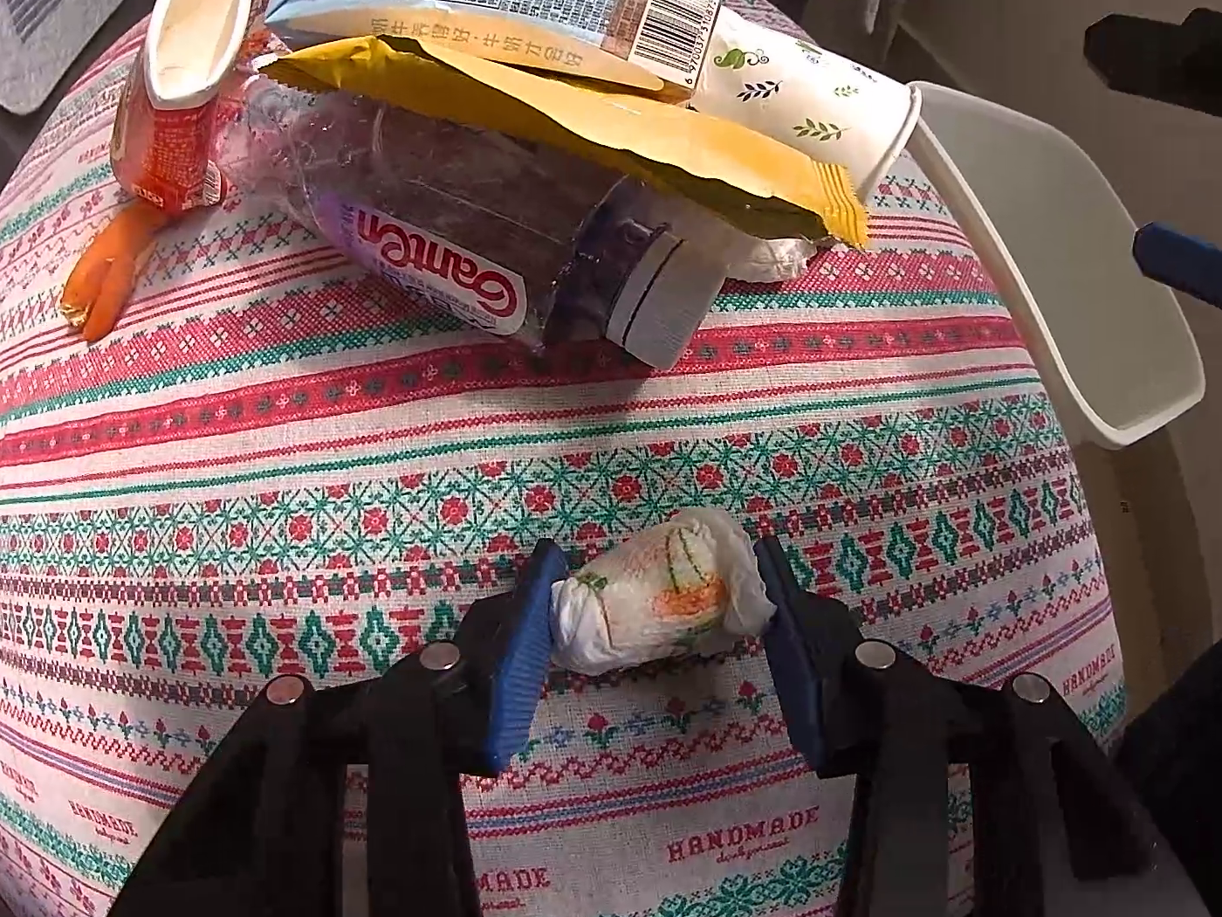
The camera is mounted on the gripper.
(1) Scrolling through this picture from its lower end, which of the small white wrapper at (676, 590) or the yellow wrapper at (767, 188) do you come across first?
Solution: The small white wrapper
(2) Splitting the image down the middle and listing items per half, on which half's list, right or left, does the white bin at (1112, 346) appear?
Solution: Right
